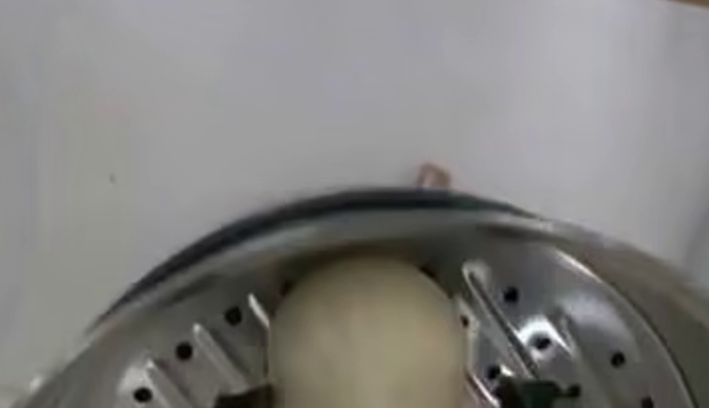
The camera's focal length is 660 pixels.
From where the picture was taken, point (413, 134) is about 39.9 cm away.
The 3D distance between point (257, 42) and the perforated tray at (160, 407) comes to 21.7 cm.
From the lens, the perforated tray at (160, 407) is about 25.0 cm away.
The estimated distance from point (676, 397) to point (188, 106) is 29.0 cm.
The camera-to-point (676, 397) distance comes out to 26.1 cm.
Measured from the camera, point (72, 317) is 38.6 cm away.
